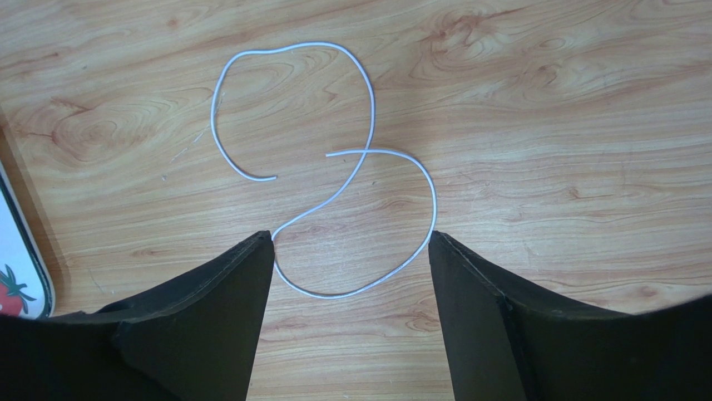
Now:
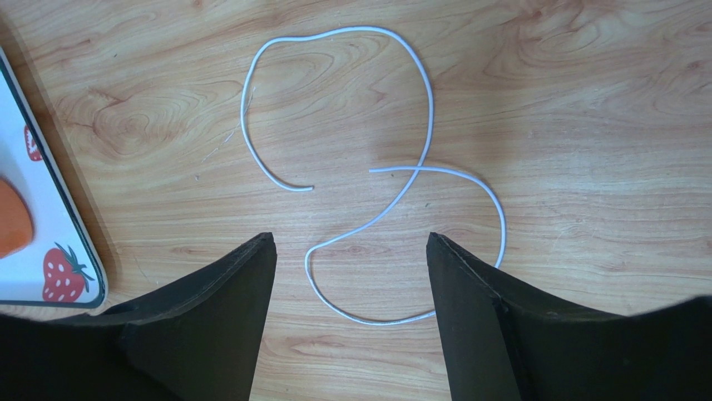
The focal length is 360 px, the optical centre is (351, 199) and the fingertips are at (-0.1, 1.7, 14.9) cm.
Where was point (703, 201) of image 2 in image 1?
[563, 161]
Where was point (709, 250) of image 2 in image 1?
[571, 197]
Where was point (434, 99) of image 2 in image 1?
[374, 96]
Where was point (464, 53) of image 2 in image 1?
[395, 62]
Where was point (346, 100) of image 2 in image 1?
[304, 100]
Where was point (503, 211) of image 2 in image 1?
[432, 182]
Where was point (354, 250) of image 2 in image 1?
[313, 231]
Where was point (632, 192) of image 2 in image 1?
[519, 159]
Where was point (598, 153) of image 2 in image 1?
[494, 131]
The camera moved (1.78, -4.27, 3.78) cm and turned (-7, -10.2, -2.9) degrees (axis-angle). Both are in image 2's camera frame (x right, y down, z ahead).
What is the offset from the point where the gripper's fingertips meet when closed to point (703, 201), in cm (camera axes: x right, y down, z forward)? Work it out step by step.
Same point in image 1: (563, 161)
Lens distortion: small
Corrected for the turn = (563, 161) rotated by (7, 10.2, 2.9) degrees = (670, 122)
Disparity in y = 122 - 201 = -79 px
Pixels from centre = 122 - 199 = -77 px
Depth = (focal length * move down - pixels from centre * move ahead) / disparity = (360 * (-4.27) - (-77) * 3.78) / (-79) = (-1537.2 - (-291.06)) / (-79) = -1246.14 / (-79) = 15.8 cm
Right of the camera ~ 15.7 cm
Down from the camera ~ 0.1 cm
From the fingertips = (right, down, depth) - fingertips = (15.7, 0.1, 15.8) - (-0.1, 1.7, 14.9) = (15.8, -1.6, 0.9) cm
Between the fingers? no
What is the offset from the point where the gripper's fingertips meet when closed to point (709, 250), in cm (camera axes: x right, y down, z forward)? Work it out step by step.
Same point in image 1: (571, 197)
Lens distortion: small
Corrected for the turn = (571, 197) rotated by (7, 10.2, 2.9) degrees = (674, 164)
Disparity in y = 164 - 250 = -86 px
Pixels from centre = 164 - 199 = -35 px
Depth = (focal length * move down - pixels from centre * move ahead) / disparity = (360 * (-4.27) - (-35) * 3.78) / (-86) = (-1537.2 - (-132.3)) / (-86) = -1404.9 / (-86) = 16.3 cm
Right of the camera ~ 16.4 cm
Down from the camera ~ 2.4 cm
From the fingertips = (right, down, depth) - fingertips = (16.4, 2.4, 16.3) - (-0.1, 1.7, 14.9) = (16.5, 0.7, 1.4) cm
Between the fingers? no
